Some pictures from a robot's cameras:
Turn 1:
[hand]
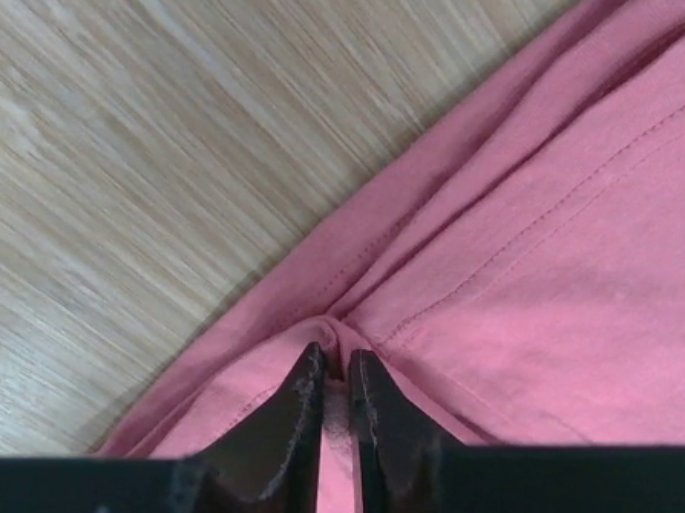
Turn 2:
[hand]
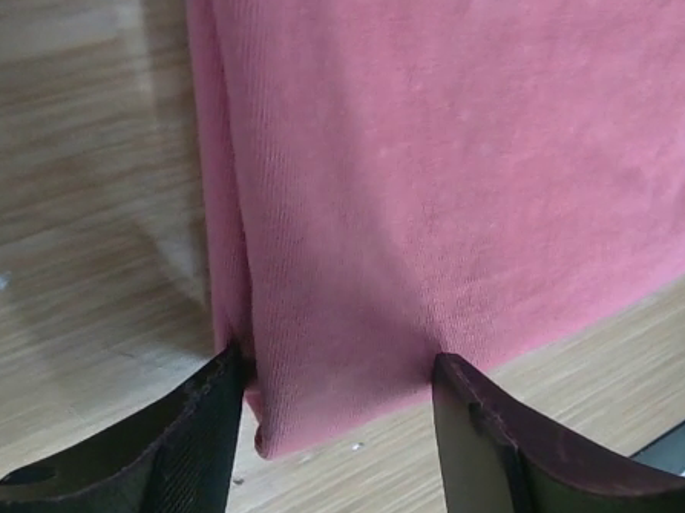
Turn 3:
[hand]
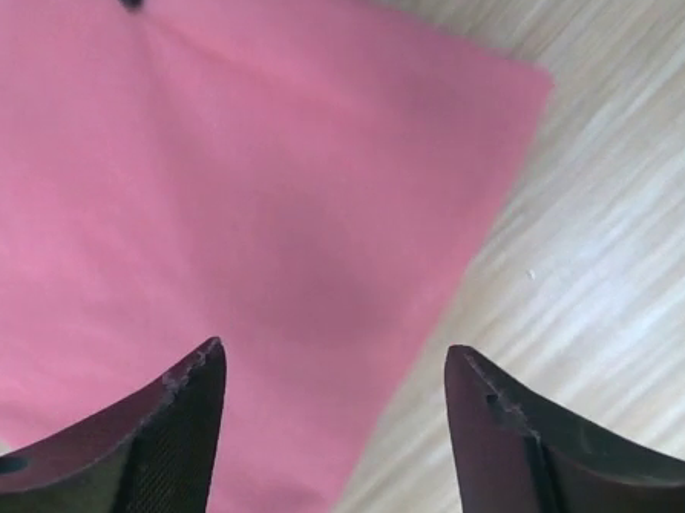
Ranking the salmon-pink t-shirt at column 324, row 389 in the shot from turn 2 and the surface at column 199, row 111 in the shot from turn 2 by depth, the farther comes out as the salmon-pink t-shirt at column 324, row 389 in the shot from turn 2.
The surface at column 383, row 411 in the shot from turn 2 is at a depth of 0.162 m.
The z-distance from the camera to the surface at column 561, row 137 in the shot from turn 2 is 0.156 m.
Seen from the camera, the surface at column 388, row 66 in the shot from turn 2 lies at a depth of 0.121 m.
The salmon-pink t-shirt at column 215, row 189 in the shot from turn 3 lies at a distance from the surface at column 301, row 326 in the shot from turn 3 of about 0.067 m.
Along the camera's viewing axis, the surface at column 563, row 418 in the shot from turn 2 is 0.297 m out.
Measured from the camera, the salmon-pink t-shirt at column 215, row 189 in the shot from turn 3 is 0.248 m away.
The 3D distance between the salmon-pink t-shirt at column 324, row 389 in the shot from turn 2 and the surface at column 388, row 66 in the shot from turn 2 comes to 0.076 m.
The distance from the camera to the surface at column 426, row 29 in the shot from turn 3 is 0.226 m.
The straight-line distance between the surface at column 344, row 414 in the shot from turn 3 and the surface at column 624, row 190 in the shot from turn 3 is 0.143 m.
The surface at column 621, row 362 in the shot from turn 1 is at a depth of 0.179 m.
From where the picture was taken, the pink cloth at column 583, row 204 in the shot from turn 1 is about 0.150 m away.
